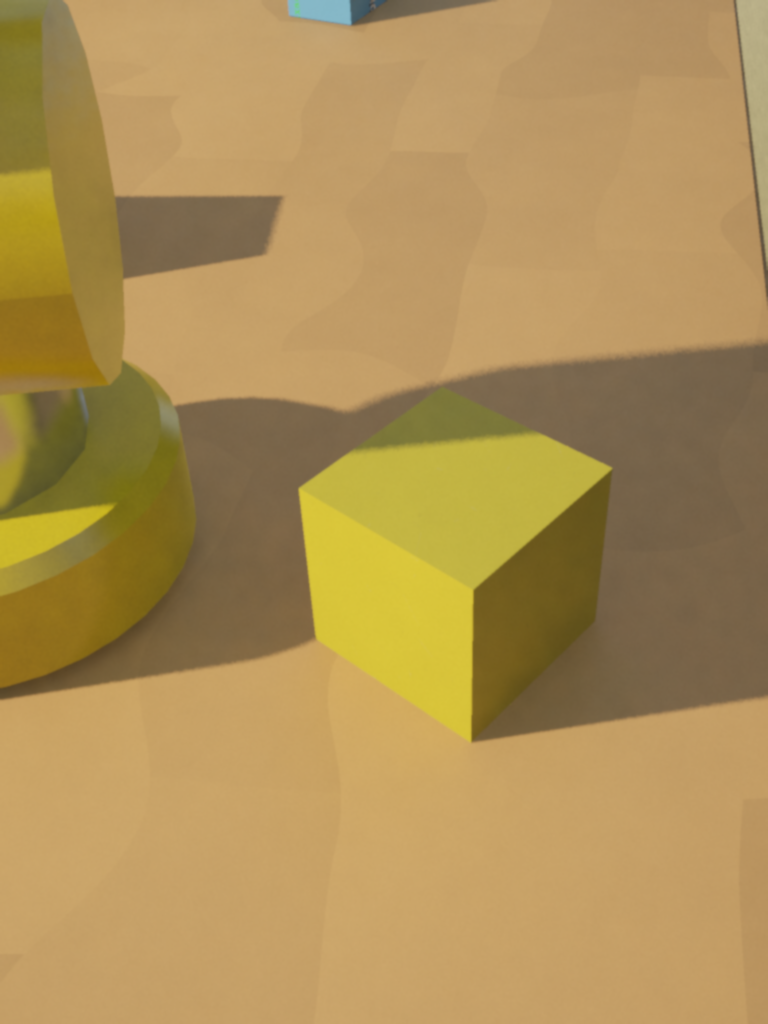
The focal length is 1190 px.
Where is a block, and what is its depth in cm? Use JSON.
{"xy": [455, 556], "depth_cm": 23.3}
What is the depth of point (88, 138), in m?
0.255
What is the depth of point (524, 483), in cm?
24.8
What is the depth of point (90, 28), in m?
0.597
